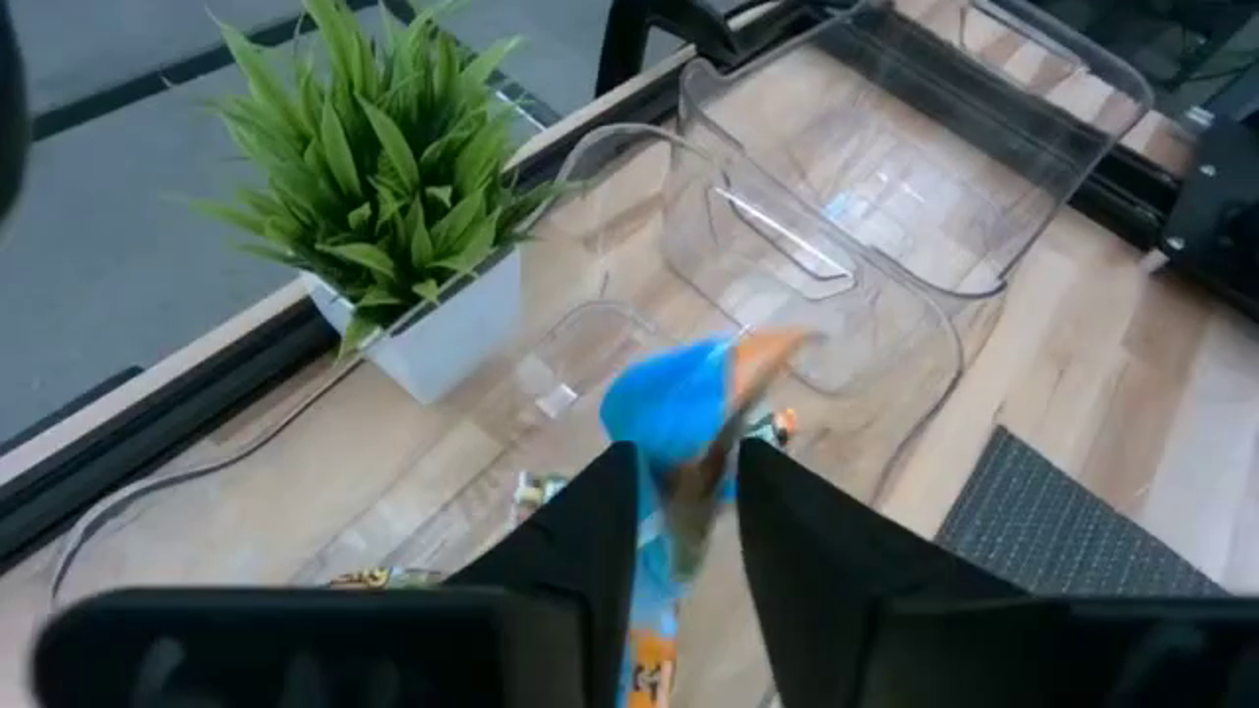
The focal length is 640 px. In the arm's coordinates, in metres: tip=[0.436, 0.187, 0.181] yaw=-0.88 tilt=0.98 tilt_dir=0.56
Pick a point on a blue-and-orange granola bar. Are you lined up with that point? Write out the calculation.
Blue-and-orange granola bar: at (685, 410)
Spot straight below the gripper: (576, 665)
Error right in the image ≈ -0.002 m
Error up in the image ≈ 0.012 m
Image right, in the arm's axes = (cos(yaw), sin(yaw)) = (cos(-0.88), sin(-0.88)) = (0.637, -0.771)
Image up, in the arm's axes = (-sin(yaw), cos(yaw)) = (0.771, 0.637)
Move = error right * image right + error up * image up = -0.002 * (0.637, -0.771) + 0.012 * (0.771, 0.637) = (0.008, 0.009) m
New position = tip + move = (0.436, 0.187) + (0.008, 0.009) = (0.444, 0.196) m
Distance to move = sqrt(0.008^2 + 0.009^2) = 0.012 m
Lined up (within 0.02 m)? 0.012 < 0.02, so yes
